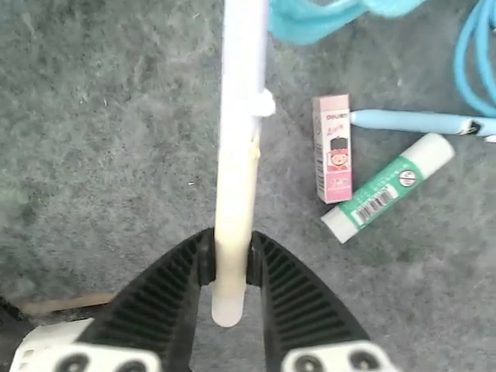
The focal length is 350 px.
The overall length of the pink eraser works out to 5.9 centimetres.
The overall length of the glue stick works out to 8.4 centimetres.
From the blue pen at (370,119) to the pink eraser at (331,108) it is 2.9 centimetres.
